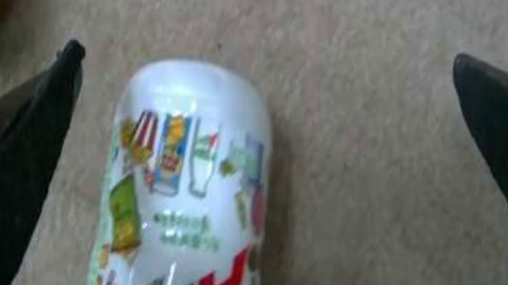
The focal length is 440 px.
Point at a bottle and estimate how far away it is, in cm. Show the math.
Location: (183, 202)
Edges: (101, 204), (265, 215)
Span in the image = √((265 − 101)² + (215 − 204)²) = 164 px
True span ≈ 4.7 cm
Depth = focal length × true span / span in the image = 440 × 4.7 / 164 = 12.6 cm
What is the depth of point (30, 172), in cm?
9.3
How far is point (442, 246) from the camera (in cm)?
15.9
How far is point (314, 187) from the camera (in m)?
0.166
